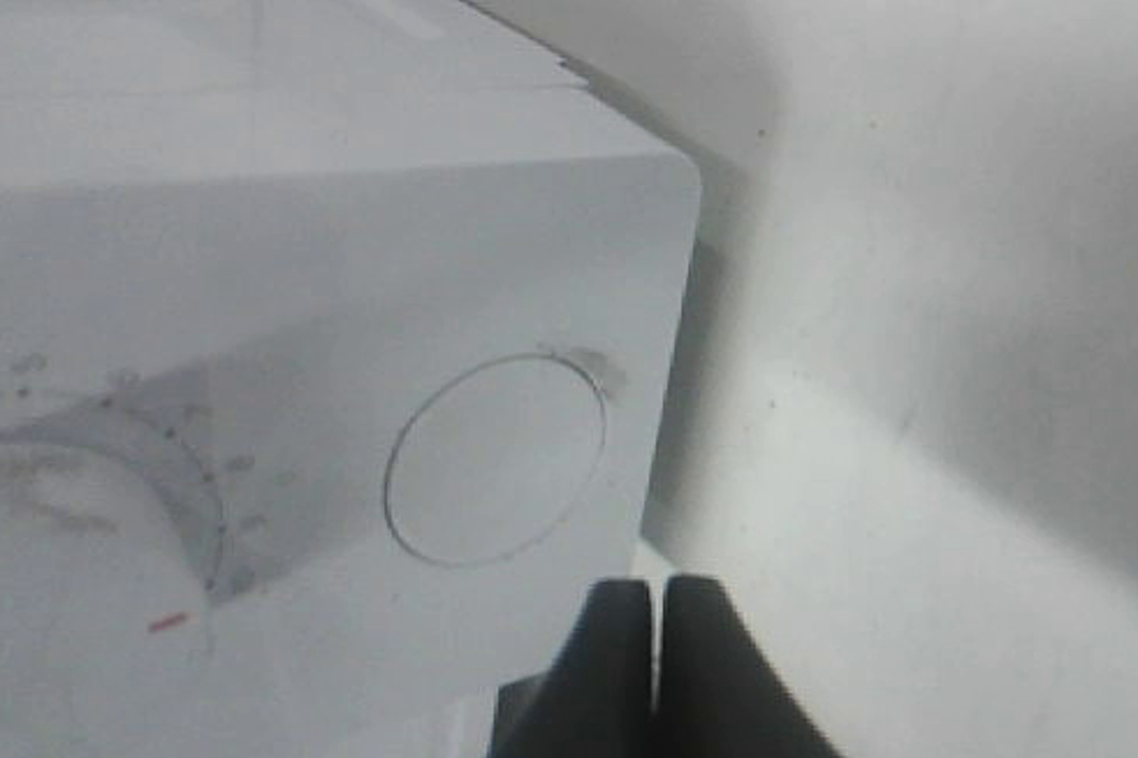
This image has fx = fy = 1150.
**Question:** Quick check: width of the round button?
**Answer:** approx. 3 cm

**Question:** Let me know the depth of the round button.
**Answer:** approx. 16 cm

